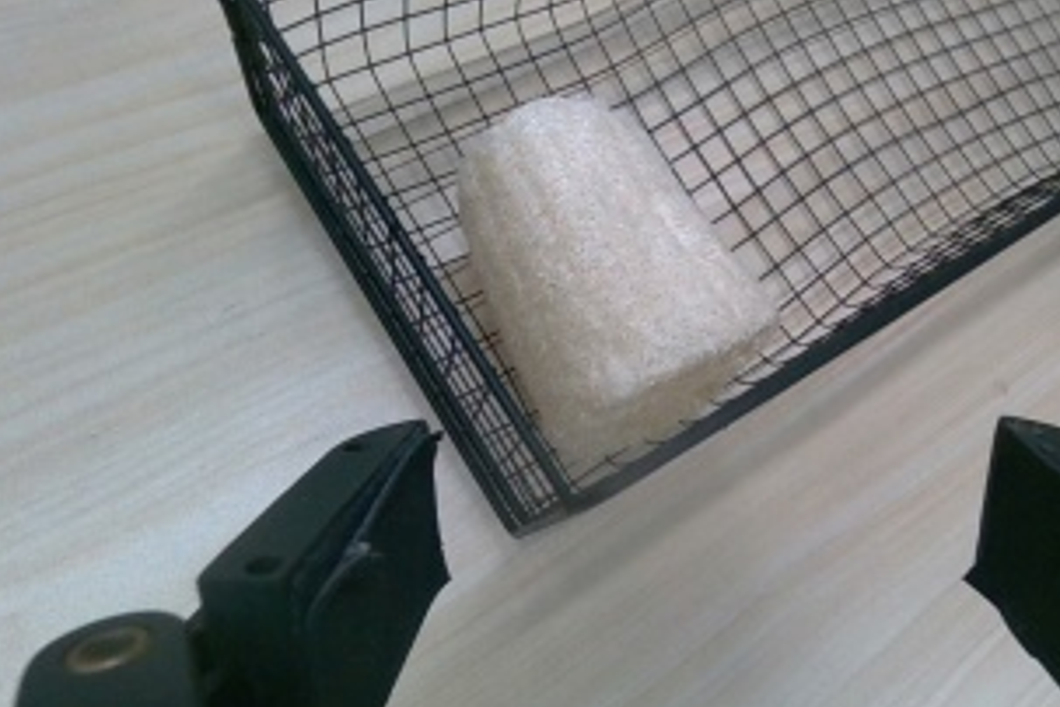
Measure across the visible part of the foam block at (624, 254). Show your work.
Real span ≈ 5.9 cm
Edges: (497, 331), (698, 210)
Span in the image = sqrt((698 - 497)^2 + (331 - 210)^2) = 235 px
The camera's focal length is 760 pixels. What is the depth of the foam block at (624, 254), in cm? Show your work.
Depth = focal length * real span / span in the image = 760 * 5.9 / 235 = 19.1 cm
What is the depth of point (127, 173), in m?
0.209
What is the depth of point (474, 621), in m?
0.212
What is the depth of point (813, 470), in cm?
25.4
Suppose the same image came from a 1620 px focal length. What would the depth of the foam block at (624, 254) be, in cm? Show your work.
Depth = focal length * real span / span in the image = 1620 * 5.9 / 235 = 40.7 cm
